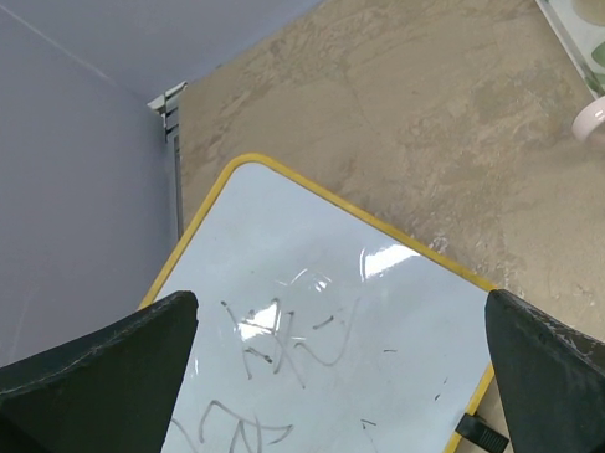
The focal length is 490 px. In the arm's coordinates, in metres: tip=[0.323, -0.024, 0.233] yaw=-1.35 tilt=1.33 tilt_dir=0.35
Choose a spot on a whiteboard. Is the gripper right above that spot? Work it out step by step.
Whiteboard: pixel (339, 361)
Spot straight below the gripper: (500, 386)
Error right in the picture: about -0.081 m
Error up in the picture: about 0.011 m
Picture right, in the arm's axes = (cos(yaw), sin(yaw)) = (cos(-1.35), sin(-1.35)) = (0.219, -0.976)
Picture up, in the arm's axes = (-sin(yaw), cos(yaw)) = (0.976, 0.219)
Move = error right * picture right + error up * picture up = -0.081 * (0.219, -0.976) + 0.011 * (0.976, 0.219) = (-0.007, 0.081) m
Target = tip + move = (0.323, -0.024) + (-0.007, 0.081) = (0.316, 0.057) m
Distance to move = sqrt((-0.007)^2 + 0.081^2) = 0.081 m
Lined up (within 0.02 m)? 0.081 >= 0.02, so no
